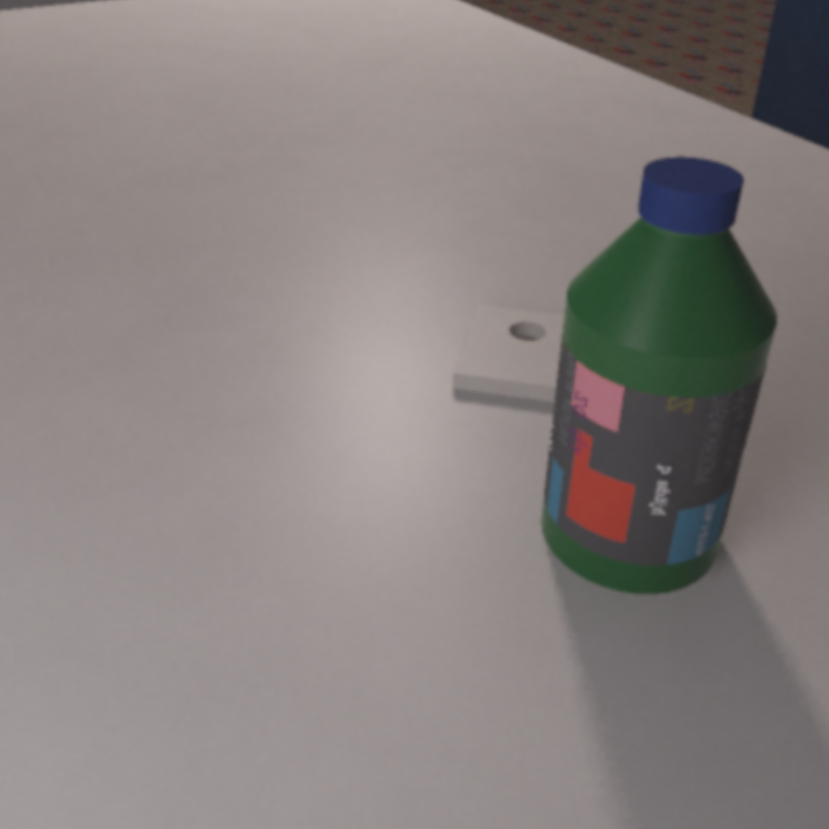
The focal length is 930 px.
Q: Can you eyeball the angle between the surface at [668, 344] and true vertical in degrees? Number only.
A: 35
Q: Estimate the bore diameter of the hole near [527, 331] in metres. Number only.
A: 0.019
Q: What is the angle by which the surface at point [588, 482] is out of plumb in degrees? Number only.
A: 0
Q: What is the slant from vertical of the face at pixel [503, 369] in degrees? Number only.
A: 89
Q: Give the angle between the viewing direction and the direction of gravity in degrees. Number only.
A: 53
